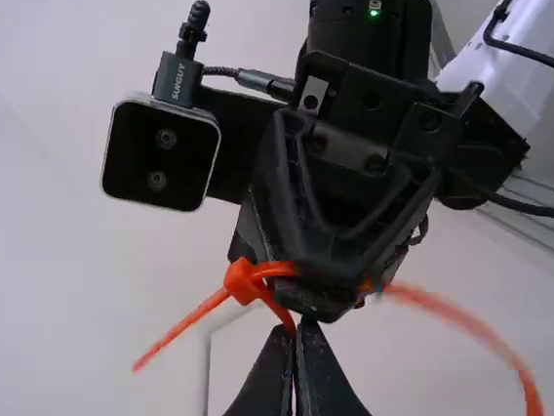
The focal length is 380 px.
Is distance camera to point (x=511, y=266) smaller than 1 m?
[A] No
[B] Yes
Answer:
[B] Yes
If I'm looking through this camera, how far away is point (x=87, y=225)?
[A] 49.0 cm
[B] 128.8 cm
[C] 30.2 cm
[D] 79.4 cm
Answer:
[D] 79.4 cm
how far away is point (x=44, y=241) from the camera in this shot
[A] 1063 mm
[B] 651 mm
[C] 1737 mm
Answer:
[B] 651 mm
